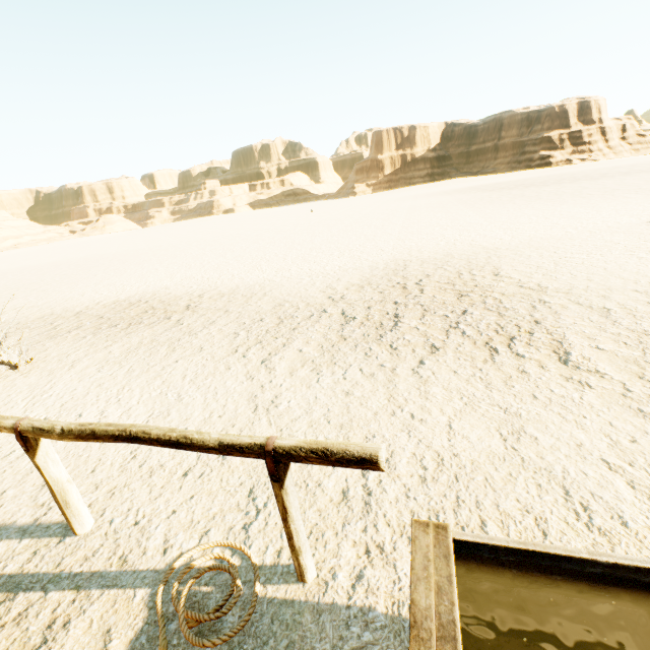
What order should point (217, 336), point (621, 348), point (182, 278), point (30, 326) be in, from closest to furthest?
point (621, 348) → point (217, 336) → point (30, 326) → point (182, 278)

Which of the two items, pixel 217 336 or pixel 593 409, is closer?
pixel 593 409

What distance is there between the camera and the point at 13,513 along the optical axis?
2734 millimetres

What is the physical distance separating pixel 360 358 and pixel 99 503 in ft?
10.1

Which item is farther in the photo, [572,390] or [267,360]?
[267,360]

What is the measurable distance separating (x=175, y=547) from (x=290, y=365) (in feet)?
8.20

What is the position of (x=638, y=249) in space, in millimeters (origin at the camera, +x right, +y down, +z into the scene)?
(6888, -1663, 7145)

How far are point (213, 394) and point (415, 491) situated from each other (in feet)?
8.73

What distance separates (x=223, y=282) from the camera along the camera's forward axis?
33.1 feet

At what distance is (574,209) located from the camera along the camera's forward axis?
44.7 feet

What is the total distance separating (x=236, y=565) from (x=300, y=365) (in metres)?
2.57

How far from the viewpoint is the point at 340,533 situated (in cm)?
217

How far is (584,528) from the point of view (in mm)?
1980

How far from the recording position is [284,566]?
2027 mm

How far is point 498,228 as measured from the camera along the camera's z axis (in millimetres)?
12172

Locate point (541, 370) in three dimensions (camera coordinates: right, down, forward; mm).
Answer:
(2360, 492, 3537)

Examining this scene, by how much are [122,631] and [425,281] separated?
6849 mm

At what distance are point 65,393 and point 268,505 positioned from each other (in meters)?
3.97

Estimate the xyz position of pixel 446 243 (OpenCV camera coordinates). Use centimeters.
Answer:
(406, -274, 1088)

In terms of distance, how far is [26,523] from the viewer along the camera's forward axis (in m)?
2.62

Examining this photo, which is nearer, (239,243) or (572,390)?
(572,390)

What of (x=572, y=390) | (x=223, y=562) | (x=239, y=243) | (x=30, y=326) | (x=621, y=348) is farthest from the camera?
(x=239, y=243)

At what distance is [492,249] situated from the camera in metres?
9.12
